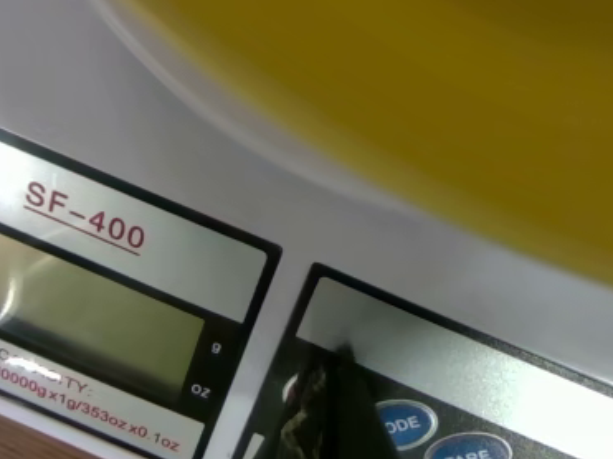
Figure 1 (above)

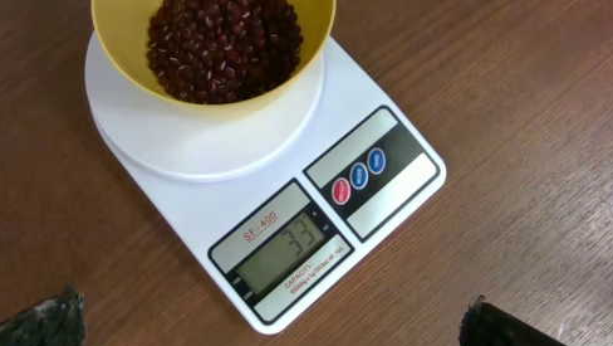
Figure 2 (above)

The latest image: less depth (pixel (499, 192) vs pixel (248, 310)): pixel (248, 310)
